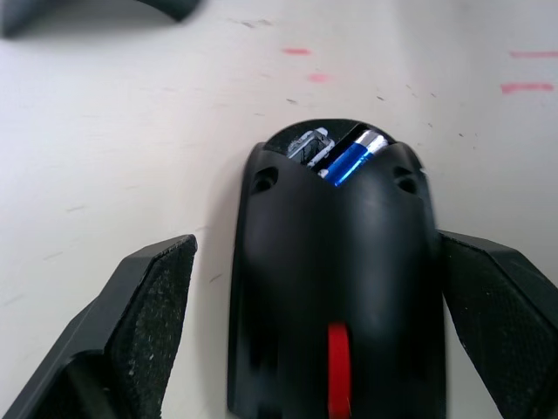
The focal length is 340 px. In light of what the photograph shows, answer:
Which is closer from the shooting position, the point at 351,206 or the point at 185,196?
the point at 351,206

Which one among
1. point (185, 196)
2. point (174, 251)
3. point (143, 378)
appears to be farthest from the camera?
point (185, 196)

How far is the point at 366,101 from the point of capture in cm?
14.5

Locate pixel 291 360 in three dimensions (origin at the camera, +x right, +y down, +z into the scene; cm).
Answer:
(0.3, 3.6, 8.4)

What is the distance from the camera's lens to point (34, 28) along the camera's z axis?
0.177 metres

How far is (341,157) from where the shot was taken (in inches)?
4.30

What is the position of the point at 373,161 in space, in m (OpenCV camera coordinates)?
(0.029, -0.016, 0.107)

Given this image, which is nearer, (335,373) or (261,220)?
(335,373)

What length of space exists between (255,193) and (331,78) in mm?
78

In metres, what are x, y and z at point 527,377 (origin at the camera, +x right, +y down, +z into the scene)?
(0.045, 0.030, 0.062)

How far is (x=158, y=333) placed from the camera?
0.072 meters

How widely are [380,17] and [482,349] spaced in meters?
0.158

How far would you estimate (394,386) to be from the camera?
3.17 inches

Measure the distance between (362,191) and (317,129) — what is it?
0.031 meters

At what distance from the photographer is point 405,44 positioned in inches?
6.25

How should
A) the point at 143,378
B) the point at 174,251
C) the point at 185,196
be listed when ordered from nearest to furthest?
the point at 143,378 < the point at 174,251 < the point at 185,196

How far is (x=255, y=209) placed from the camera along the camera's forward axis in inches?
4.03

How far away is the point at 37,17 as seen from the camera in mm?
172

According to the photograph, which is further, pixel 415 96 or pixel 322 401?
pixel 415 96

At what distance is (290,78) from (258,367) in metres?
0.121

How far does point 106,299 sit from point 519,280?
0.079 meters

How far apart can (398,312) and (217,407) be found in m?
0.059

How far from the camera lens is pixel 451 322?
0.103 m
